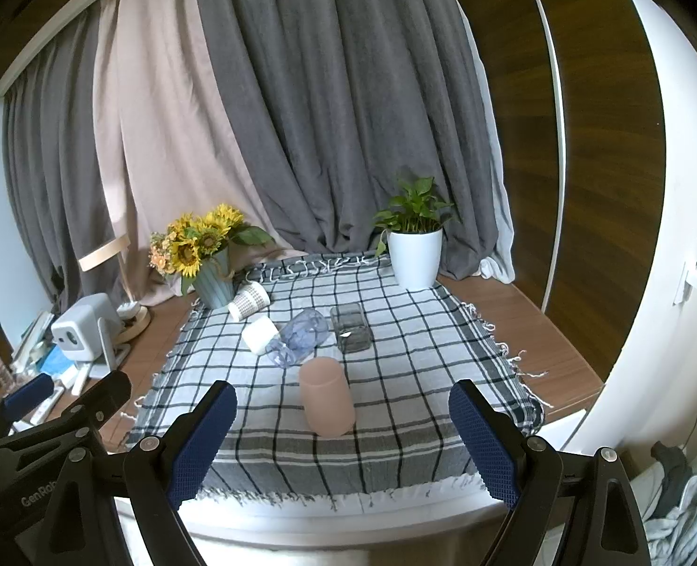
From where the camera sits, does point (116, 287) lie nearer than point (239, 302)? Answer: no
What's the distance from my viewpoint to point (317, 70)? Answer: ~23.8 in
need distance point (239, 302) to point (446, 213) Answer: ~22.8 in
Of point (511, 210) and point (292, 239), which one is farther from the camera? Answer: point (292, 239)
Along the viewing direction, how far away is point (393, 241)? Answer: ~26.7 in
Give me the range from the camera to point (446, 213). Answer: ~28.8 in
